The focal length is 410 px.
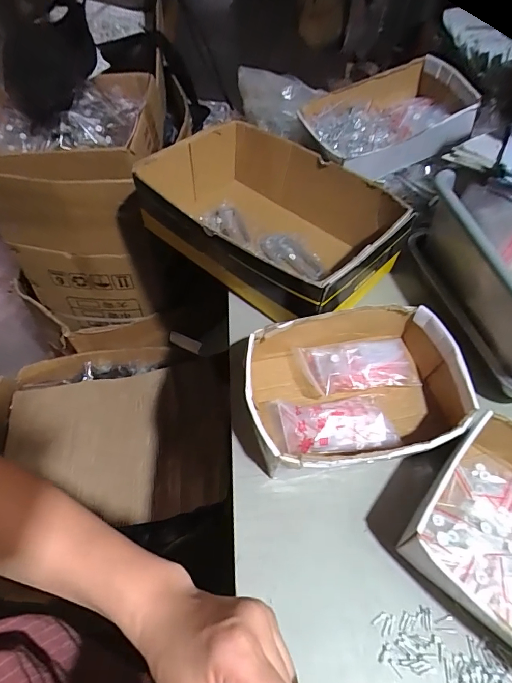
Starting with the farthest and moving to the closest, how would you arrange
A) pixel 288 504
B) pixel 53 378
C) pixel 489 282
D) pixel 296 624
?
pixel 53 378, pixel 489 282, pixel 288 504, pixel 296 624

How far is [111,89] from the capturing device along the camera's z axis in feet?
2.609

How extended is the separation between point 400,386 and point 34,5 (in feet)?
3.506

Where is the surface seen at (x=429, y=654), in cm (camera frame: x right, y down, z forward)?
(14.8, 26.7, 34.6)

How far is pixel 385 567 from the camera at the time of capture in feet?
1.257

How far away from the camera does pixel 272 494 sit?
421mm

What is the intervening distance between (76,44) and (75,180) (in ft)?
1.286

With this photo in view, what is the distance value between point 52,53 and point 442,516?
1121mm

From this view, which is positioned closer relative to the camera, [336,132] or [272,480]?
[272,480]

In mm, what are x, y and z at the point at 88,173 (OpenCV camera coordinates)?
(-283, -284, 685)

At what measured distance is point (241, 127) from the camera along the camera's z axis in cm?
65.7

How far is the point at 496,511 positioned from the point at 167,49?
98.4 centimetres

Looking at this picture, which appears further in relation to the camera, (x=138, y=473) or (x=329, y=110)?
(x=138, y=473)

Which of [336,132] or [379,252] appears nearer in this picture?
[379,252]

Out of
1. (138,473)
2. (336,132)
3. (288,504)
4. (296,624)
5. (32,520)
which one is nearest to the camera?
(32,520)

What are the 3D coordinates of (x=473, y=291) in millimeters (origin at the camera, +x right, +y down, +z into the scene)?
(275, -63, 512)

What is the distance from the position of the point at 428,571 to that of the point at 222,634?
228 millimetres

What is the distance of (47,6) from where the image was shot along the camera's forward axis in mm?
846

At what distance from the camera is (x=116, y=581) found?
294 mm

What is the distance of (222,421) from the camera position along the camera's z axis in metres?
0.891

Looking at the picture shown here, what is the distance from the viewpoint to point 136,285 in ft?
2.890

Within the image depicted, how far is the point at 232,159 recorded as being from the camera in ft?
2.285

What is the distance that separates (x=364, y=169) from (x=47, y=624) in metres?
0.714
